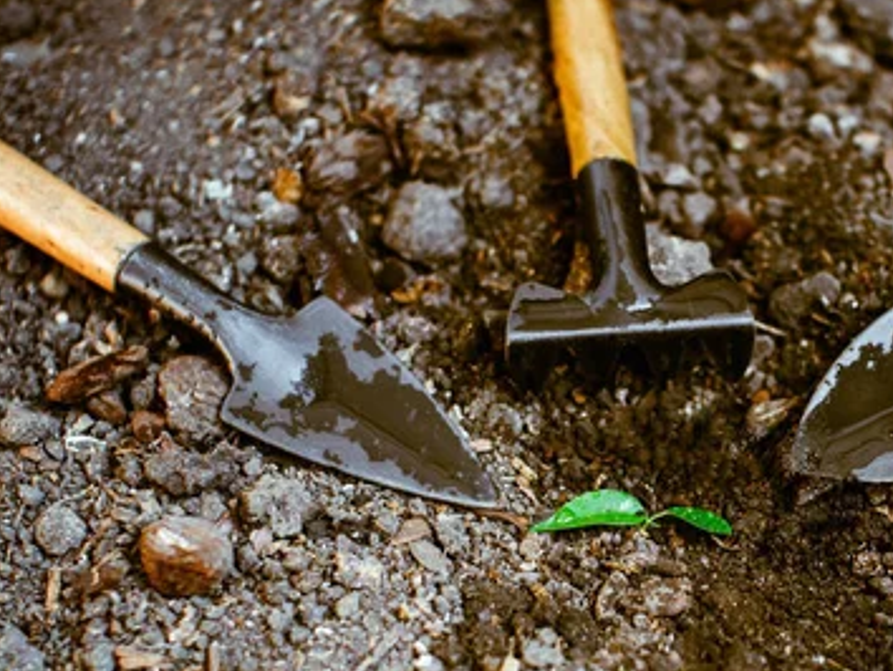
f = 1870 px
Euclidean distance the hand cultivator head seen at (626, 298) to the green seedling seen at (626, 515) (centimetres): 5
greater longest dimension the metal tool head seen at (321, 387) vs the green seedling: metal tool head
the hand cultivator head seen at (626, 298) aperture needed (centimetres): 5
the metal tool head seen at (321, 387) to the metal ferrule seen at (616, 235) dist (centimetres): 7
